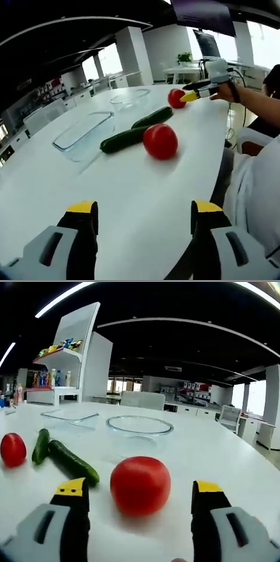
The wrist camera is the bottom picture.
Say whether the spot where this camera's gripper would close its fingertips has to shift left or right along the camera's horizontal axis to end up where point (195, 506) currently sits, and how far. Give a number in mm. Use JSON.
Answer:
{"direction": "right", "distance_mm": 28}

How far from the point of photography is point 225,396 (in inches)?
210.34

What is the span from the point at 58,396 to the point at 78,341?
693mm

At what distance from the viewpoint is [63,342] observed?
83.6 centimetres

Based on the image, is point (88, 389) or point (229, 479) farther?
point (88, 389)

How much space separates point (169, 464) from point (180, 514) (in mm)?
127

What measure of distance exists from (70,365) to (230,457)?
4.930 ft

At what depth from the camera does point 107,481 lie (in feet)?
0.569

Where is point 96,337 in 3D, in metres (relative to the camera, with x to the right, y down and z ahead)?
(-1.137, -2.189, 2.483)

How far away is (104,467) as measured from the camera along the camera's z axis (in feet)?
0.691

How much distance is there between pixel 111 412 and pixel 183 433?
1.578ft

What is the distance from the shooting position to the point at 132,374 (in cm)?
565.7

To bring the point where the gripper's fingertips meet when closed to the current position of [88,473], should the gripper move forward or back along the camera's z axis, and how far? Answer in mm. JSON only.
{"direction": "forward", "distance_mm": 26}

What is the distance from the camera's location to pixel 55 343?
1.135m

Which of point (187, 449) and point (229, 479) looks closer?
point (229, 479)

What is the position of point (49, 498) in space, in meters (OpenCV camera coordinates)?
(-0.124, 0.103, 0.107)

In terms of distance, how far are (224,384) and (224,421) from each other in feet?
16.656

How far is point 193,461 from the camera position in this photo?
0.255 metres

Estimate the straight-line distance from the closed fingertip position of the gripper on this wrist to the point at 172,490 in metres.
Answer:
0.074

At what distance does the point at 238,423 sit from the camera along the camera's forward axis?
1859 millimetres

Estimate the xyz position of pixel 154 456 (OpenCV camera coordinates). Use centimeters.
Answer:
(3.4, 7.9, 27.4)

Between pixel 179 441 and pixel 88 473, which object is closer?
pixel 88 473

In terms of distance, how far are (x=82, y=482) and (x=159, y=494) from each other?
7.2 centimetres

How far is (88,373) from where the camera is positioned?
8.460ft

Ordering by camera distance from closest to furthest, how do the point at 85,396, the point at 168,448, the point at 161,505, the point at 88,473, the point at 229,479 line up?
the point at 161,505
the point at 88,473
the point at 229,479
the point at 168,448
the point at 85,396

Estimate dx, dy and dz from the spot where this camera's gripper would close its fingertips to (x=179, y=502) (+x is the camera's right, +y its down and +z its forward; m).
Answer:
(0.042, 0.058, 0.010)

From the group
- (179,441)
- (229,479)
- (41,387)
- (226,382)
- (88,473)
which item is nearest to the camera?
(88,473)
